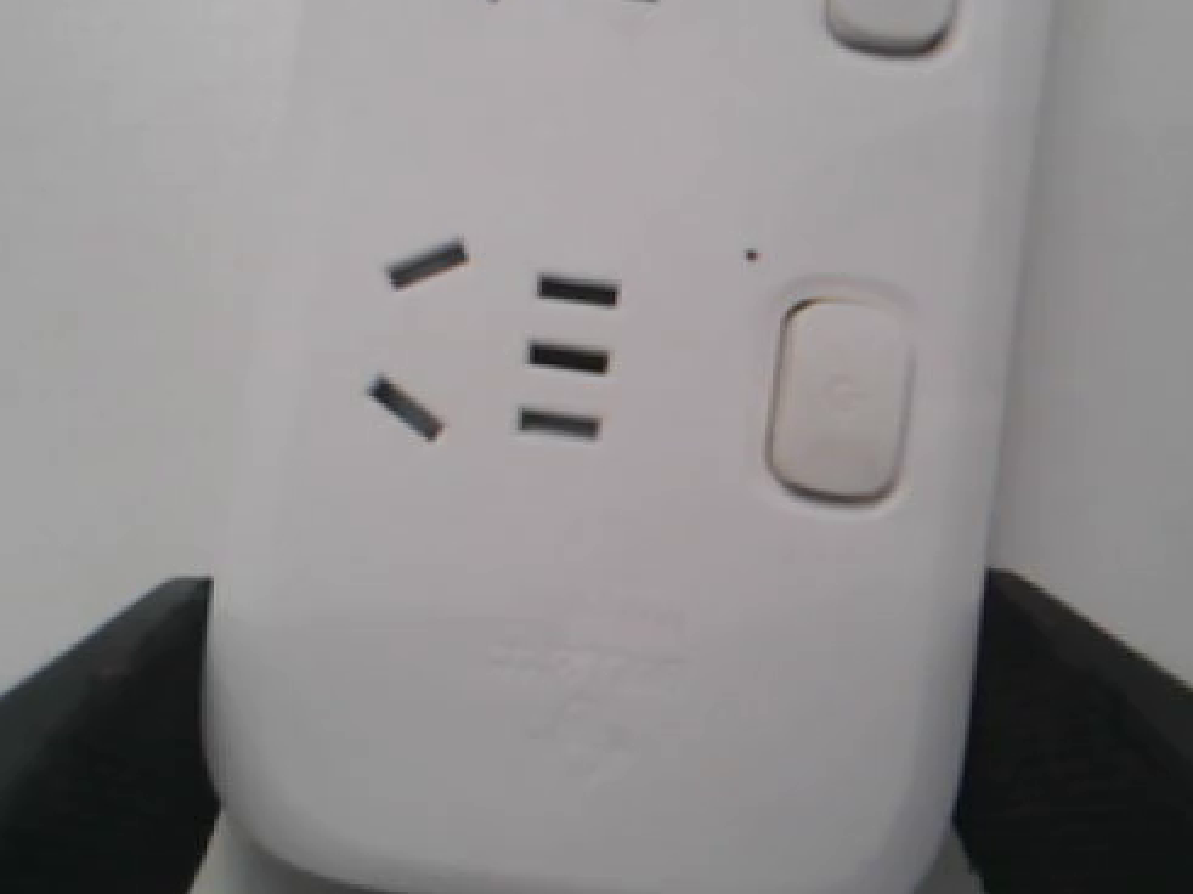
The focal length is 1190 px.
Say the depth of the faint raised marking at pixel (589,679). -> 109 mm
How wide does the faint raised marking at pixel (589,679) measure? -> 14 mm
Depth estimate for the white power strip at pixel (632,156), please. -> 113 mm
